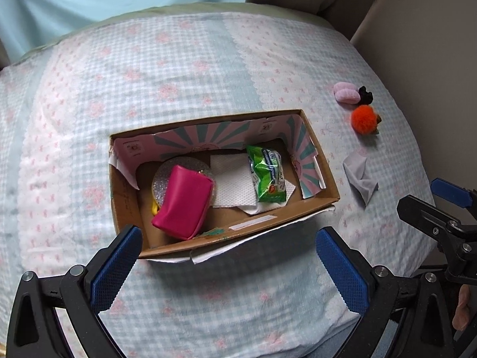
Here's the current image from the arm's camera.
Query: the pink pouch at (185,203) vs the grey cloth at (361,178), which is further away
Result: the grey cloth
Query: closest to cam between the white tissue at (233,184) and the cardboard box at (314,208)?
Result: the cardboard box
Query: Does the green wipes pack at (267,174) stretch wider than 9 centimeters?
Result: no
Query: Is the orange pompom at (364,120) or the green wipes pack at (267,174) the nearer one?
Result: the green wipes pack
